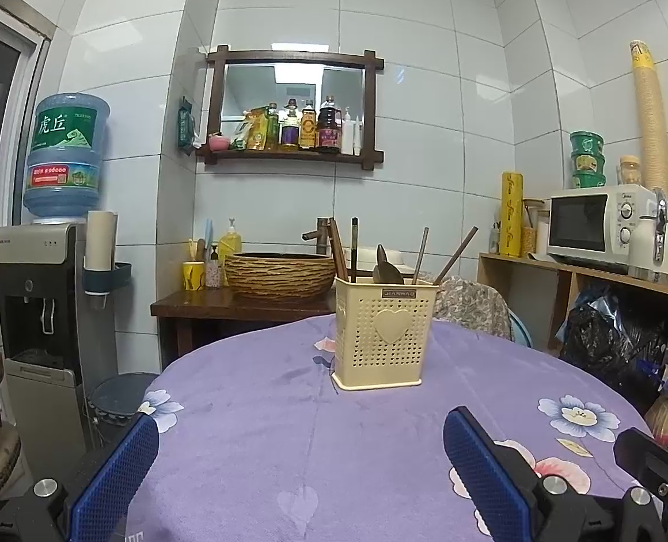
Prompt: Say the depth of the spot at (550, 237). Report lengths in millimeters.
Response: around 1179 mm

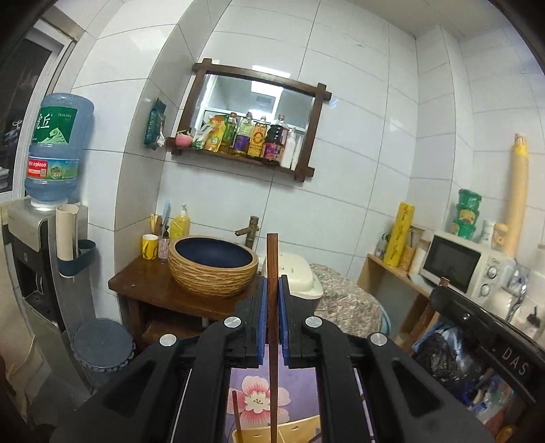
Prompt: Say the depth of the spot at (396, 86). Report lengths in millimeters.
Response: around 1009 mm

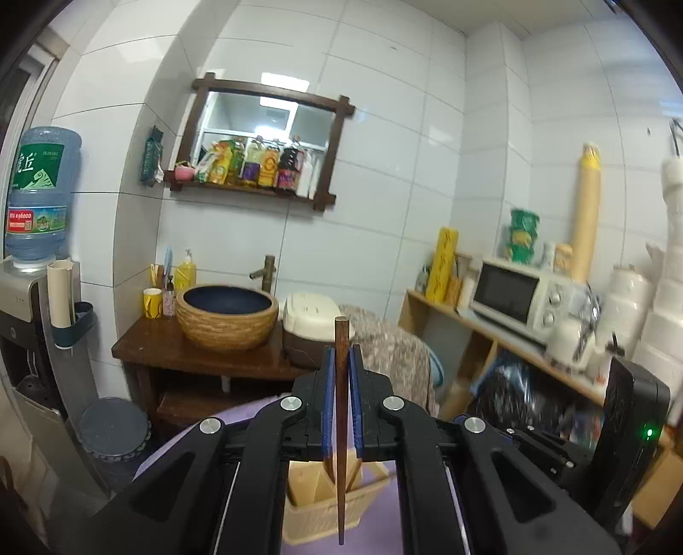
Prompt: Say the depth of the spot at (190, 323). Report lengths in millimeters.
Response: around 714 mm

